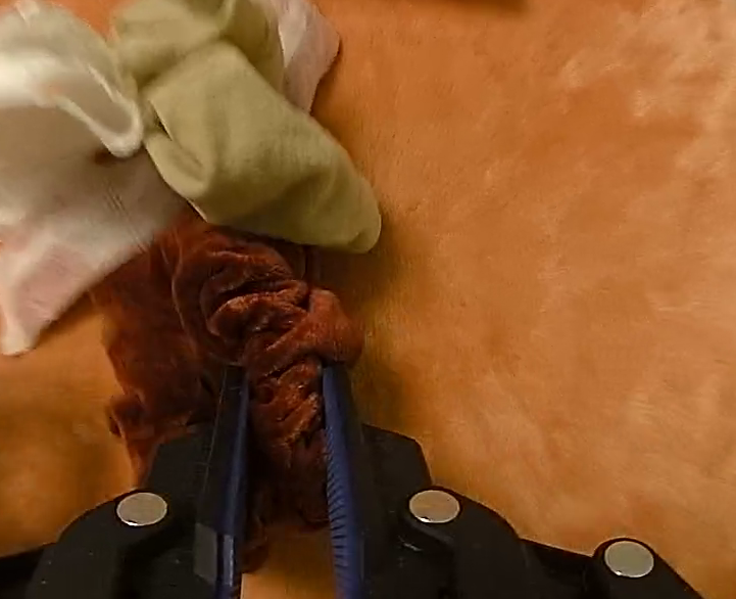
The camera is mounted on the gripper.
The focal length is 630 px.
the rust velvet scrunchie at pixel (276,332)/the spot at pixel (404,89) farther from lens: The spot at pixel (404,89)
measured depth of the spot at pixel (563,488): 143 mm
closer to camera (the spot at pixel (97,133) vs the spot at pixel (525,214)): The spot at pixel (97,133)
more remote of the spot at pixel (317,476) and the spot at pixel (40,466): The spot at pixel (40,466)
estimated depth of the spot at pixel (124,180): 166 mm
